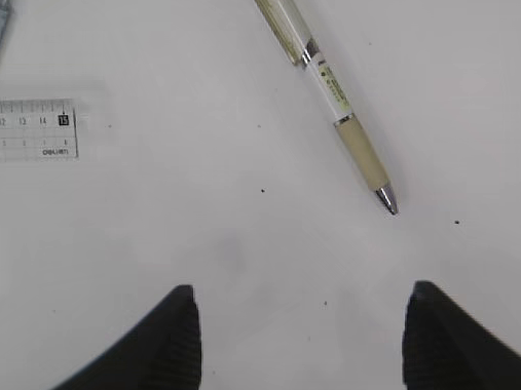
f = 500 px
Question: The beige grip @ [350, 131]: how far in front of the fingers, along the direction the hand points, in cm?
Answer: 13.4cm

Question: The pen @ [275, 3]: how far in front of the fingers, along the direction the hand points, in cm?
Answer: 15.3cm

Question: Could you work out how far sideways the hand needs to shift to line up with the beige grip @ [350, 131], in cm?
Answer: 2.7cm to the right

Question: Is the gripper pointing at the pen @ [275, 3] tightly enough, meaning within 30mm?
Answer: no

